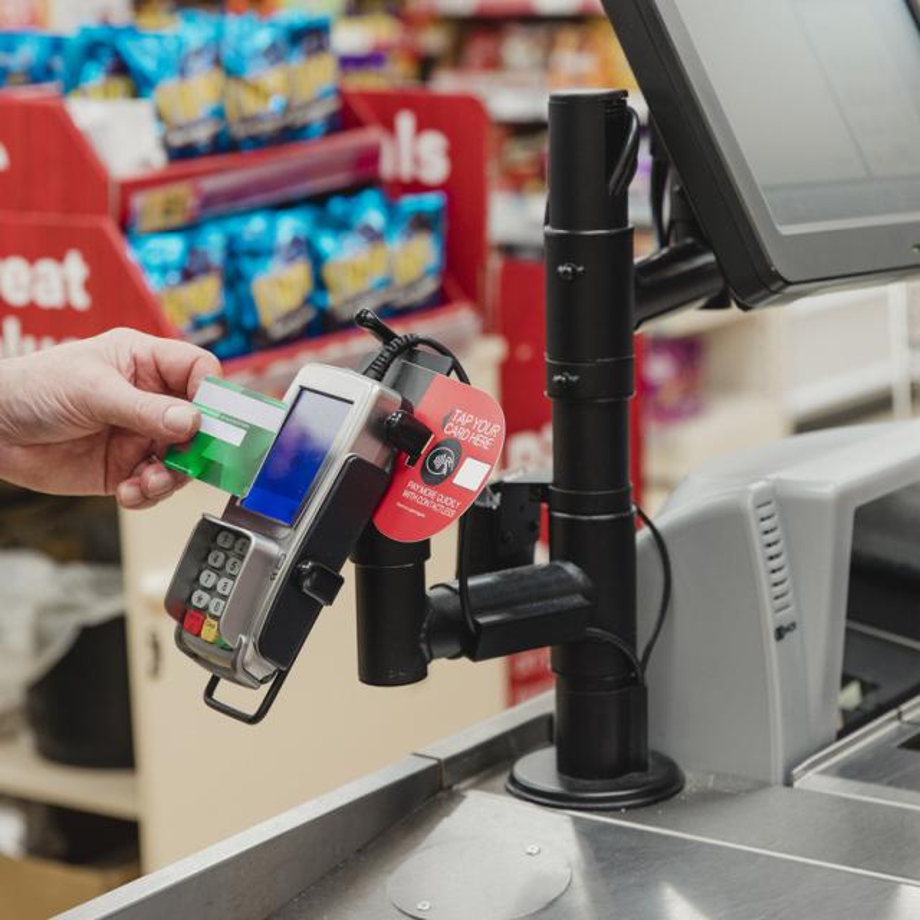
Query: Next: overall length of the black metal pole at (595, 465). I need it in feet. Number only.
Result: 1.3
Query: Can you tell whether the black metal pole at (595, 465) is broader than 0.3 feet?
Result: No
Query: Measure longest side of the payment terminal at (286, 532). I need it in feet. Number only.
Result: 0.6
